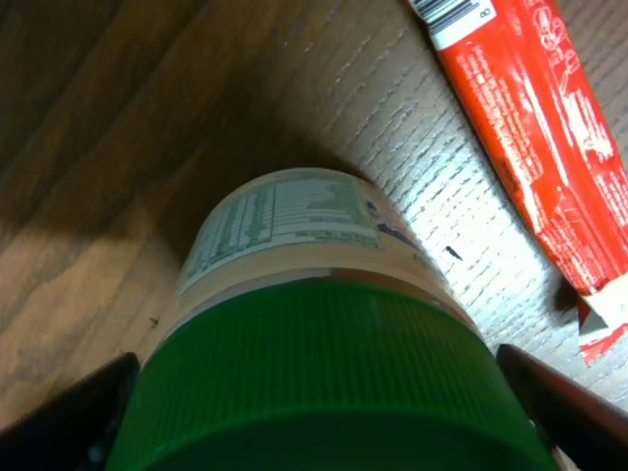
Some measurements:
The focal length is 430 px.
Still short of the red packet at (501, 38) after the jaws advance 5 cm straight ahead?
nope

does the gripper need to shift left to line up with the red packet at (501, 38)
nope

